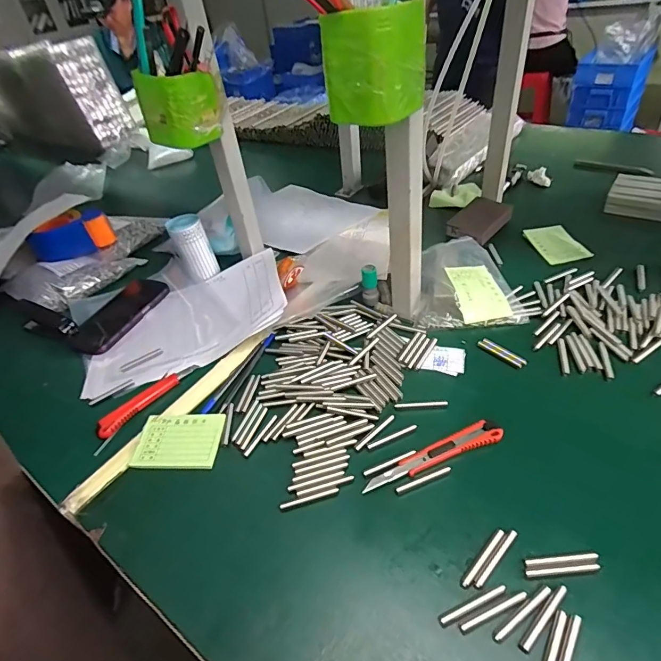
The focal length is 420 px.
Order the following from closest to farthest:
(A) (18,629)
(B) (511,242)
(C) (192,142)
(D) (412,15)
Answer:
1. (D) (412,15)
2. (A) (18,629)
3. (C) (192,142)
4. (B) (511,242)

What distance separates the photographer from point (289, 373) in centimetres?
54.1

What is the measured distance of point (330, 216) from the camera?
91.8cm

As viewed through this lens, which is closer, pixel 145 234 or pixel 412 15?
pixel 412 15

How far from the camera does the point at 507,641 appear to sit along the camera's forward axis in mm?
316

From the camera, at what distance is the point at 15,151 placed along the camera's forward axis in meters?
1.809

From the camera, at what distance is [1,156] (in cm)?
181.1

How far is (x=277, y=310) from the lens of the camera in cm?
56.7

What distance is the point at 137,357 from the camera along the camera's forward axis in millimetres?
616

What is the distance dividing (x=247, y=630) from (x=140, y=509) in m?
0.165

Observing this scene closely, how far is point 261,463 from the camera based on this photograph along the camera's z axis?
0.453 metres

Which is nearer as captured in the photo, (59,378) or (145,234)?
(59,378)

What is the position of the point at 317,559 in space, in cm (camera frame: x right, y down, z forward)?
(-1.2, 20.4, 37.8)

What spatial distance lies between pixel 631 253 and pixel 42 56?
1857mm

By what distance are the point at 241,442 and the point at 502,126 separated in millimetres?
627

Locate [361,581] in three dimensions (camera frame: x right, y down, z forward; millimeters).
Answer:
(26, 212, 358)

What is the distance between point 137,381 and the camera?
22.72 inches

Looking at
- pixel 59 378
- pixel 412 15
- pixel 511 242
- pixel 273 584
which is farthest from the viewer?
pixel 511 242

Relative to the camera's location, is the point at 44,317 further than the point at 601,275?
Yes

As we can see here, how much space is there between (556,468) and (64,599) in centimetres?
55.9

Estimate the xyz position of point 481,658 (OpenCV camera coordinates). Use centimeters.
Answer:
(11.1, 24.0, 31.1)

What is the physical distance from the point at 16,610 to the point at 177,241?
0.514 meters

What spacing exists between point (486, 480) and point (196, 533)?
0.283 meters
